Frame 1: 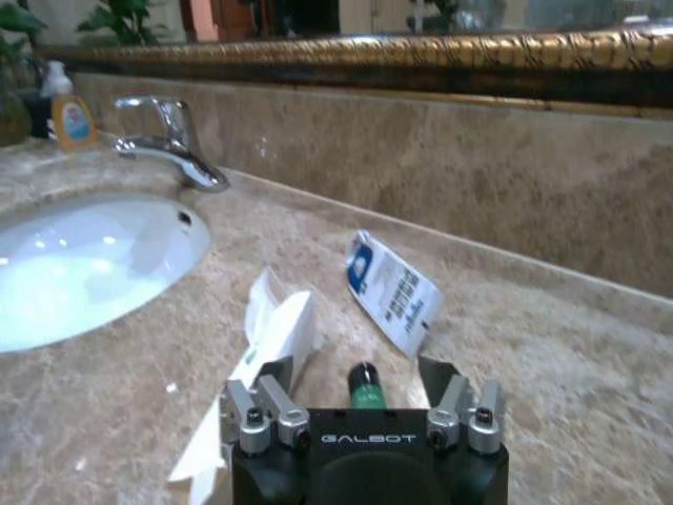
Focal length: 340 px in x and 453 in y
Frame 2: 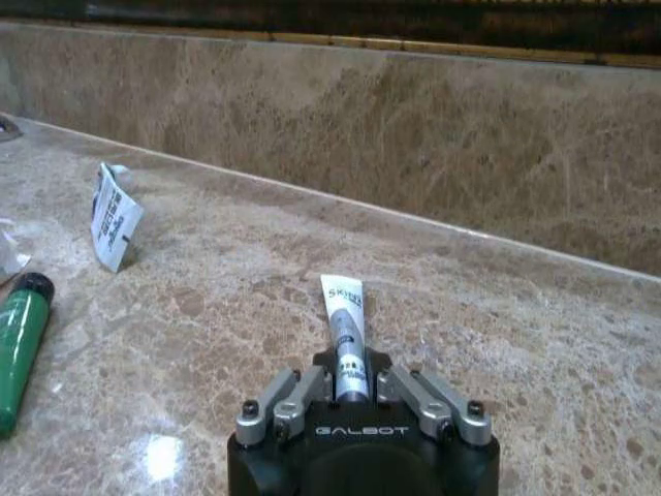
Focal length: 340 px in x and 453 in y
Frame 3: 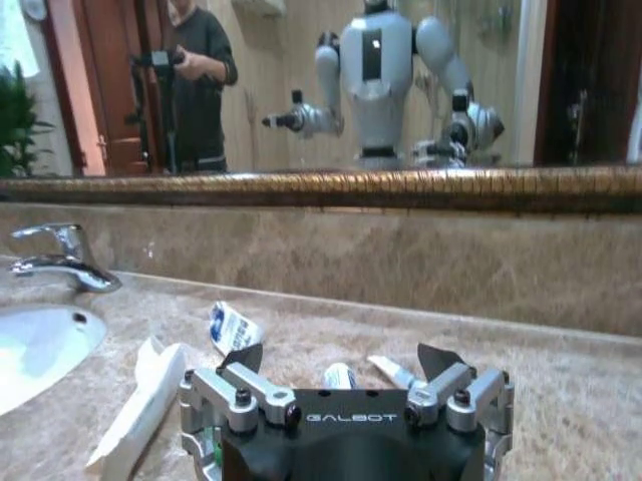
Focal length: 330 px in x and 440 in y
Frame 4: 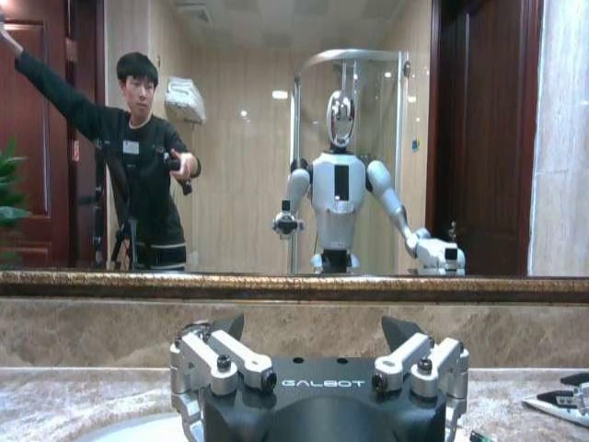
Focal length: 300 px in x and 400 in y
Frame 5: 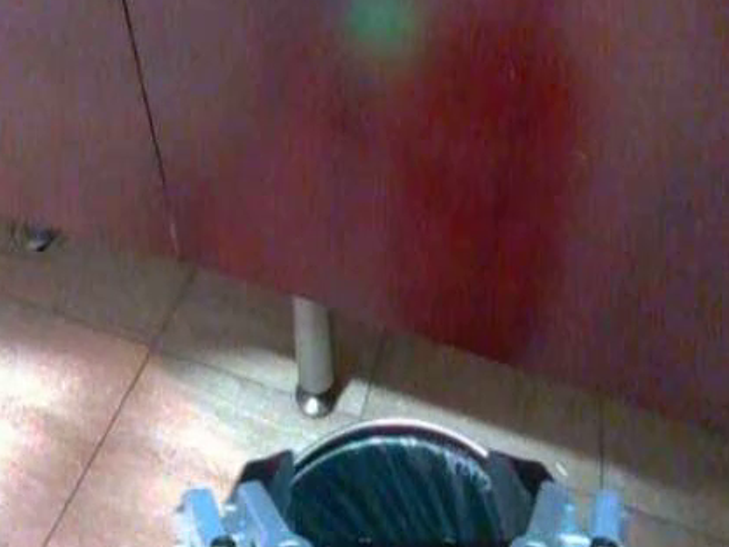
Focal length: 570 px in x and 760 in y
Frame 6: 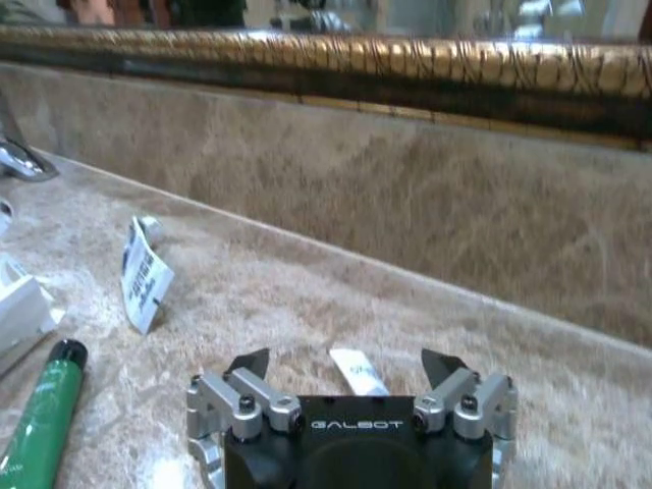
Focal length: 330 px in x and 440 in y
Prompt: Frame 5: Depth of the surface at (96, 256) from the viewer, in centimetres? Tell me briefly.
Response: I'd say 89.6 centimeters.

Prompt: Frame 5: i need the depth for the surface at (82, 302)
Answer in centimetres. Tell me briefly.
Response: About 83.9 centimeters.

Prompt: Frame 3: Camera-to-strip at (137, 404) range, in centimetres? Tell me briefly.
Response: About 34.7 centimeters.

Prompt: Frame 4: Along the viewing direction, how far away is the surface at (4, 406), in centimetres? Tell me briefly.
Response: Somewhere near 58.4 centimeters.

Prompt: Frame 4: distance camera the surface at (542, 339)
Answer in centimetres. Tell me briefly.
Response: Maybe 76.8 centimeters.

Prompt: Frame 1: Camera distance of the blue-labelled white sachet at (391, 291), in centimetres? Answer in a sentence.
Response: The camera is 30.9 centimeters from the blue-labelled white sachet at (391, 291).

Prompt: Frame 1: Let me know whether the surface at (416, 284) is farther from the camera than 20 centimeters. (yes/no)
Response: Yes

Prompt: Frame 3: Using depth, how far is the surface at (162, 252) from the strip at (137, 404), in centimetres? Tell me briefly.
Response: It's about 43.9 centimeters.

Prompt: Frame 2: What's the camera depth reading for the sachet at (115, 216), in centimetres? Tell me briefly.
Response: Roughly 29.8 centimeters.

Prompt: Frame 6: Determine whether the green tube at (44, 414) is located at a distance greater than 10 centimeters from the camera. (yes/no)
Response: Yes

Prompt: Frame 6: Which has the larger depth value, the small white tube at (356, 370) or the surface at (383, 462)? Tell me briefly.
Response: It's the small white tube at (356, 370).

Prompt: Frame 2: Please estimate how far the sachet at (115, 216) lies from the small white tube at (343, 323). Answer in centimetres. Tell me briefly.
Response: Roughly 22.3 centimeters in a straight line.

